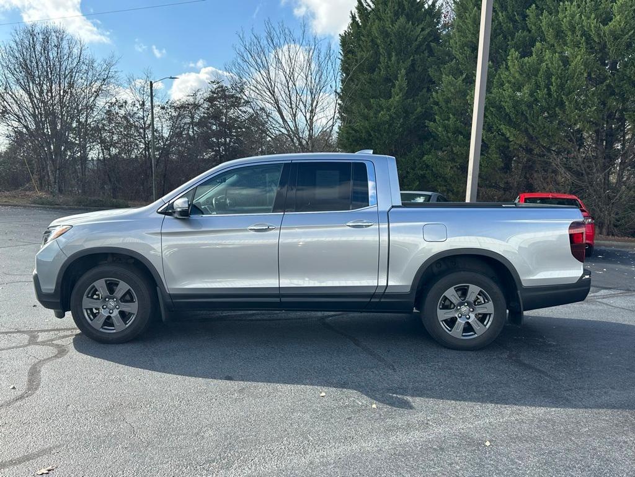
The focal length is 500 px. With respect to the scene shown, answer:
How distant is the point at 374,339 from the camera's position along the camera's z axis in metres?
5.32

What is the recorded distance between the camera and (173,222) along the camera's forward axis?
4.91 meters

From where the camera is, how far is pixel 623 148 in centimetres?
1656

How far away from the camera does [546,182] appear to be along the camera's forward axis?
18234 millimetres

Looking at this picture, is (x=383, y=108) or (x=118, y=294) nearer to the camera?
(x=118, y=294)

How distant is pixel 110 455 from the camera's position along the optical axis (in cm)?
303

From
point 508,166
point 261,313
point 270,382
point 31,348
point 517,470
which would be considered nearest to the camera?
point 517,470

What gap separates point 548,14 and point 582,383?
666 inches

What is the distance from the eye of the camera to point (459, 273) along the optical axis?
484 centimetres

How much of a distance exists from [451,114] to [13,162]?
2881 centimetres

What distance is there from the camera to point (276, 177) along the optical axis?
500cm

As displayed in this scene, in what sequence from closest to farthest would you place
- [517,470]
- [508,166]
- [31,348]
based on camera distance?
[517,470]
[31,348]
[508,166]

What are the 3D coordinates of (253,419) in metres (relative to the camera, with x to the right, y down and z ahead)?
(-0.45, 1.27, 3.52)

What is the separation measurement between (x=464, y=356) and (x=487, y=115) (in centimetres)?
1580

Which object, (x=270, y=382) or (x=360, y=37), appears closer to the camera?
(x=270, y=382)

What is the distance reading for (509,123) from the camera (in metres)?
18.2

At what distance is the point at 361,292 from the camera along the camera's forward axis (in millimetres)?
4832

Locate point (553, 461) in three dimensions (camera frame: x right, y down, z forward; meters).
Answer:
(1.40, 1.32, 2.99)

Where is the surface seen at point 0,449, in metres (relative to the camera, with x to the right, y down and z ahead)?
(-1.94, 1.29, 3.07)

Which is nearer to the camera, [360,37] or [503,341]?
[503,341]

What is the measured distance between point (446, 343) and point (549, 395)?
115 centimetres

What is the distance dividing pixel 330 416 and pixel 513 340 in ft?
8.78

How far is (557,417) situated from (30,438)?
11.7 feet
